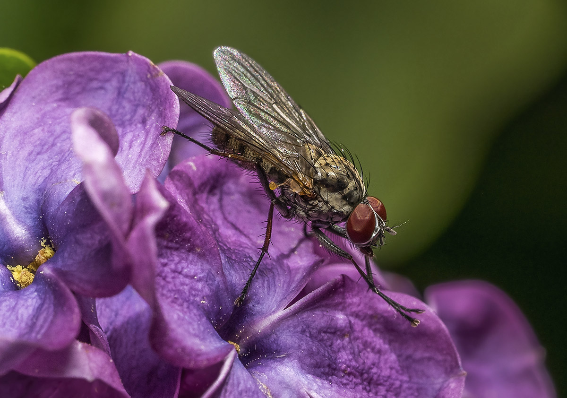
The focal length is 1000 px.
### Between the fly at (x=291, y=165) and the point at (x=544, y=60), what's the distance?
Options: 2 cm | 4 cm | 18 cm | 8 cm
2 cm

### Work out which of the point at (x=544, y=60) and the point at (x=55, y=326) is closer to the camera.
Options: the point at (x=55, y=326) | the point at (x=544, y=60)
the point at (x=55, y=326)

### So is the fly at (x=291, y=165) further from the camera than 1.7 cm, would you say?
Options: No | Yes
Yes

### Let me know the depth of the point at (x=150, y=133).
Options: 6 cm | 3 cm
3 cm

